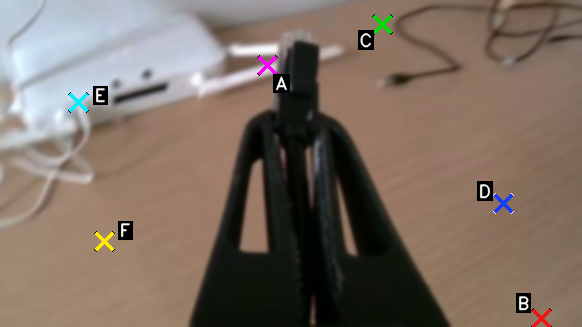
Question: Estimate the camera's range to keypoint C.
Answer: 537 millimeters

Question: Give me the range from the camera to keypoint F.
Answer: 302 millimeters

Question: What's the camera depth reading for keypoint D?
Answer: 349 millimeters

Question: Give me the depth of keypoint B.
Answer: 286 millimeters

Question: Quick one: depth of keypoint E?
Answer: 358 millimeters

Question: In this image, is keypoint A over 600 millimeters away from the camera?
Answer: no

